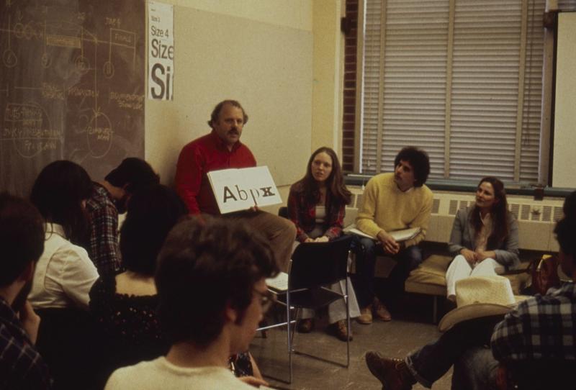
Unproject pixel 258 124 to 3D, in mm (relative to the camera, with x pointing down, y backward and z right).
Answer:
(-560, -5934, -238)

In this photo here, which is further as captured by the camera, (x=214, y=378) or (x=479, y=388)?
(x=479, y=388)

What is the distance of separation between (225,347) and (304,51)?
17.7 feet

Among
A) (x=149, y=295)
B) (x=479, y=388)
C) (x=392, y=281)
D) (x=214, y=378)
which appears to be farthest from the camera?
(x=392, y=281)

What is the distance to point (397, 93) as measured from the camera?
22.1 ft

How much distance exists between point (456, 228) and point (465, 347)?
97.0 inches

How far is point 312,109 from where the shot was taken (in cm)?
679

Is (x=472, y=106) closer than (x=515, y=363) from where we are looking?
No

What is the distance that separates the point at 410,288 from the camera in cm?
561

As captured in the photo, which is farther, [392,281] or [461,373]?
[392,281]

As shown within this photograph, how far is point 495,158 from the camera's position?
21.3 ft

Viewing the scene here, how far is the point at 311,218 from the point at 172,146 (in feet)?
3.95

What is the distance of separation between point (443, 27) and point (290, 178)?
1894mm

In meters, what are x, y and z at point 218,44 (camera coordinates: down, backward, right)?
(-1.09, -5.42, -0.51)

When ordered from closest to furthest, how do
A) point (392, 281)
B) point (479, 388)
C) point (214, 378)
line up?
point (214, 378) → point (479, 388) → point (392, 281)

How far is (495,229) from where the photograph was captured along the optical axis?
542cm

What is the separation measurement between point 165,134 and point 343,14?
2.53 metres

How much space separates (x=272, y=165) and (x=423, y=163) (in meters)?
1.24

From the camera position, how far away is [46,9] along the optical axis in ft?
12.7

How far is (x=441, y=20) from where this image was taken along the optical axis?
6531 millimetres

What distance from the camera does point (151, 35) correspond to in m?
4.75

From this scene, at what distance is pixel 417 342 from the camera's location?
200 inches

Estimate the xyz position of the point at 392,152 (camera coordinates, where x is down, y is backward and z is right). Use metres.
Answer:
(-0.39, -6.81, 0.95)
